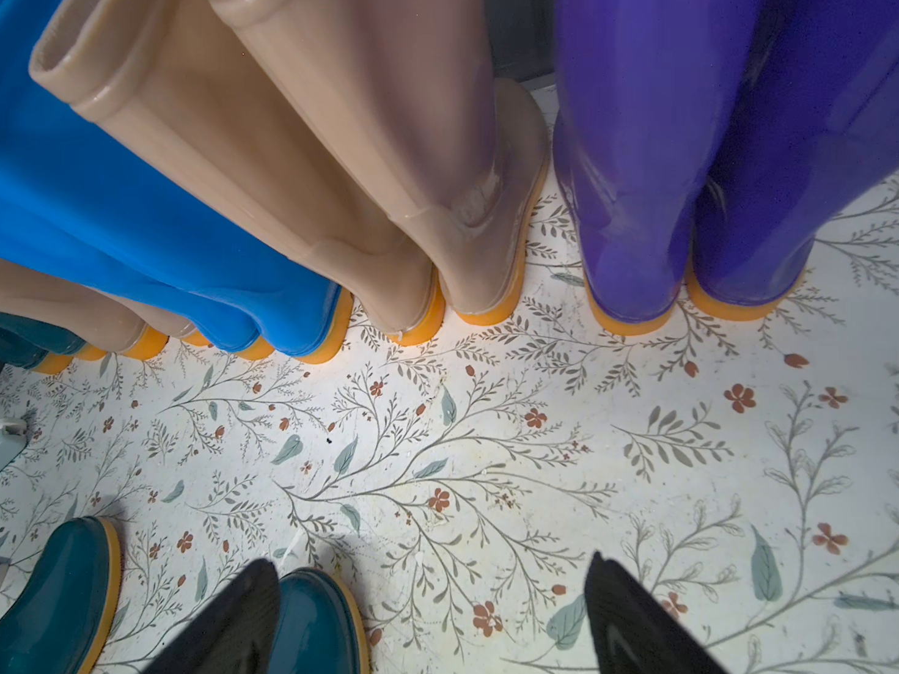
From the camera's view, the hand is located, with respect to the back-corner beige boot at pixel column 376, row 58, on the right.
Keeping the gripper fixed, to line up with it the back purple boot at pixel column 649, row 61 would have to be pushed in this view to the left.
